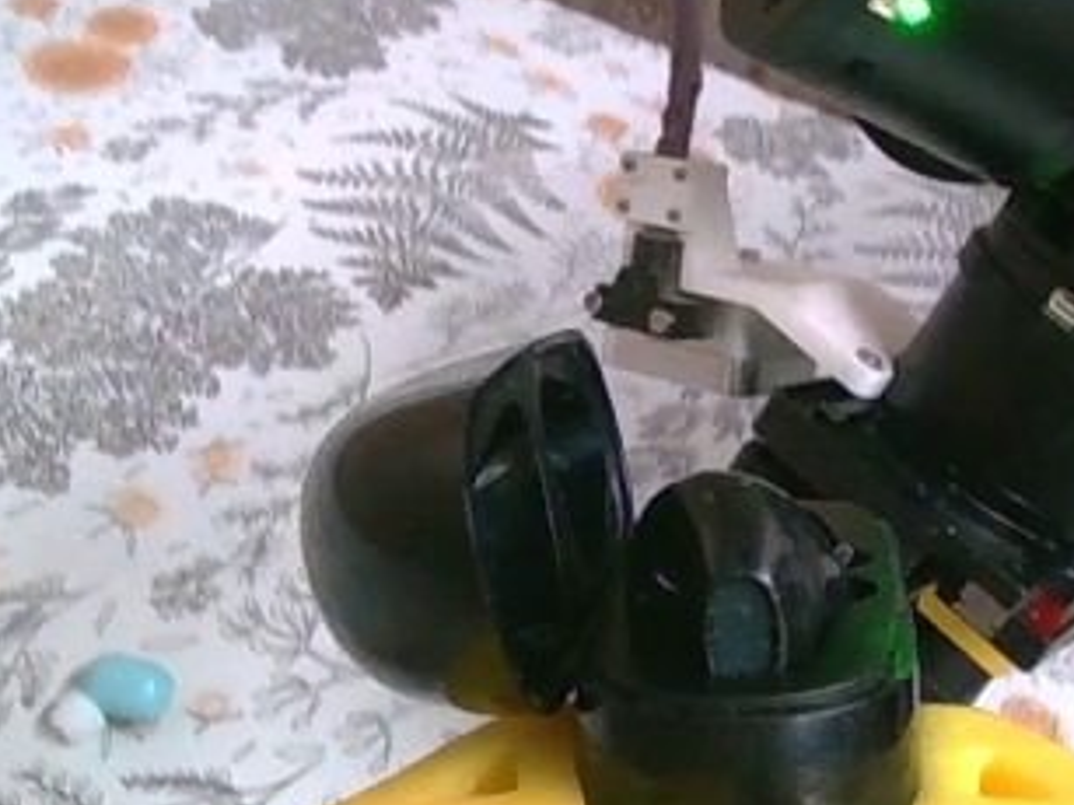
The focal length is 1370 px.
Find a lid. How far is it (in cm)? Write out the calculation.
Pixel: (547, 470)
Endpoints: (522, 347), (577, 675)
Size in the image = √((577 - 522)² + (675 - 347)²) = 333 px
True size ≈ 2.0 cm
Distance from the camera = focal length × true size / size in the image = 1370 × 2.0 / 333 = 8.2 cm
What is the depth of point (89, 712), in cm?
33.0
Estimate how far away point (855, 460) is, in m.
0.251
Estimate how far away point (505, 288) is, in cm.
50.7
